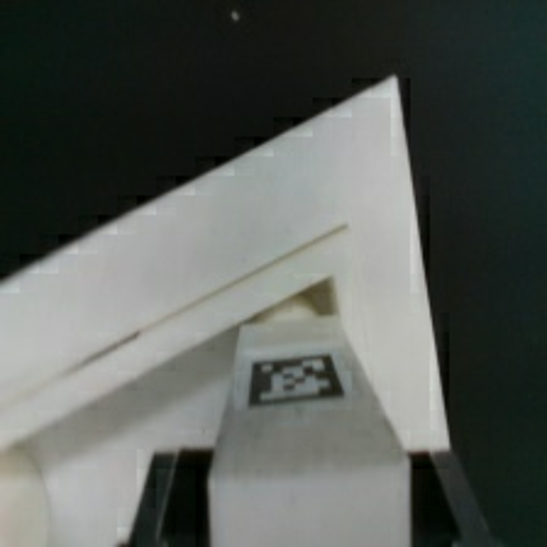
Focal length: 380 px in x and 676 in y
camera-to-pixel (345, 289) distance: 0.123 m
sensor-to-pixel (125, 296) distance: 0.125 m
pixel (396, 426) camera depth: 0.126 m
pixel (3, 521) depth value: 0.145 m
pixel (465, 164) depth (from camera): 0.148 m
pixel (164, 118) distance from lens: 0.147 m
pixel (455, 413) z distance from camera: 0.156 m
